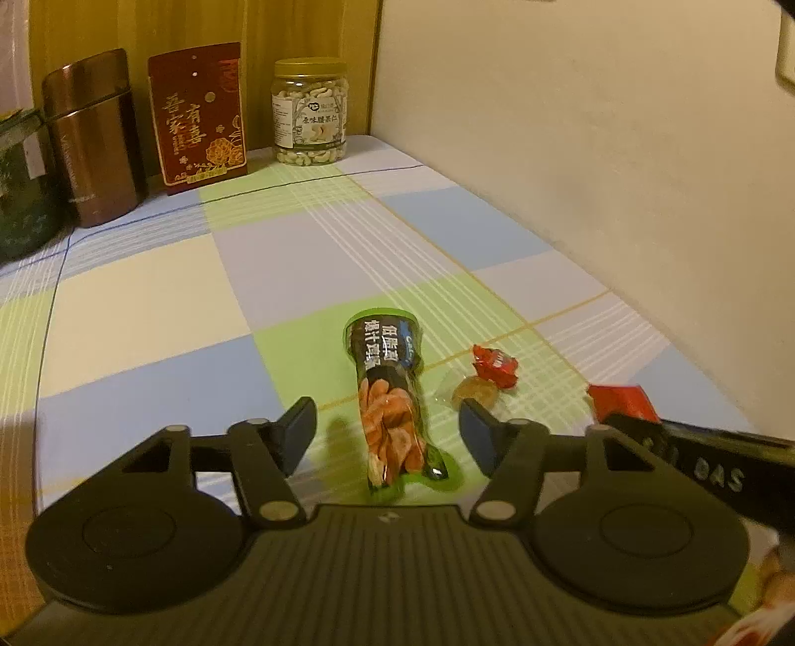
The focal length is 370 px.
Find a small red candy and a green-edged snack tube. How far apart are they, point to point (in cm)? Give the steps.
Small red candy: pixel (492, 364), depth ≈ 20.0 cm
Green-edged snack tube: pixel (382, 337), depth ≈ 20.9 cm
Gap in the image plane ≈ 6.3 cm
Depth gap = 20.9 − 20.0 = 0.9 cm
Distance = √(gap in the image plane² + depth gap²) = √(6.3² + 0.9²) = 6.4 cm
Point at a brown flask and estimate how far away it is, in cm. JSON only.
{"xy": [106, 194], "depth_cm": 30.7}
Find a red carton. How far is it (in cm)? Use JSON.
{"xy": [194, 86], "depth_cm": 30.3}
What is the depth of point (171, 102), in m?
0.299
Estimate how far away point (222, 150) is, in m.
0.371
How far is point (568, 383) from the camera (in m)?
0.215
